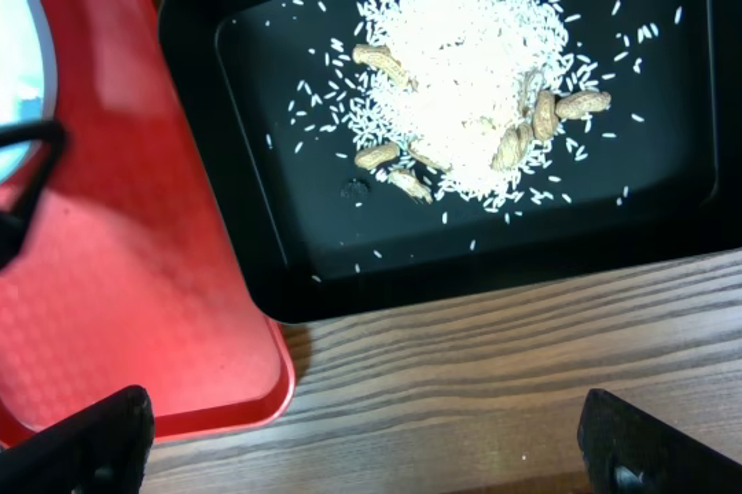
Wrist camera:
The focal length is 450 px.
How far ahead along the tool axis is the black tray at (704, 162) from the TCP, in centimetres? Format: JSON
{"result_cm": 15.6}
Sideways move to line up with the red tray at (117, 309), please. [centimetres] Format: JSON Use signs: + is right.
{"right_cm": -18.3}
Compute the lateral displacement of the black tray at (704, 162) from the center of the fingertips. [centimetres] Format: JSON Use signs: + is right.
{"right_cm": 17.5}
In the gripper frame, how far must I translate up or down so I'm aligned with the black tray at (704, 162), in centimetres? Format: JSON Positive means down.
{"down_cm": -1.5}
